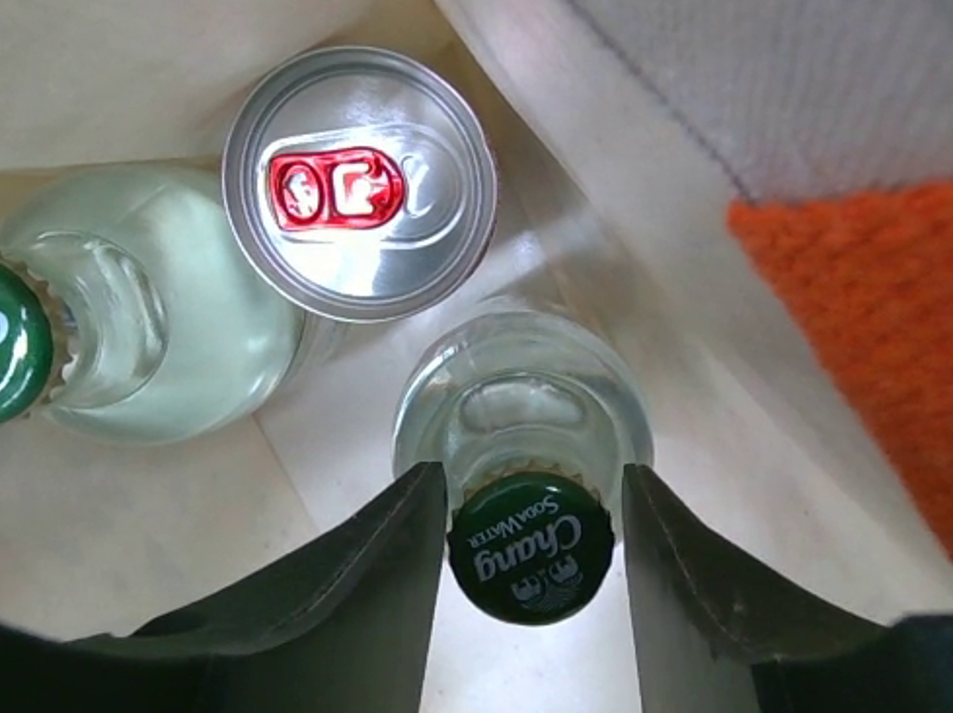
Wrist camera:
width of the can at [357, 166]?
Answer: 5.2 centimetres
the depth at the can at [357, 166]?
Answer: 14.4 centimetres
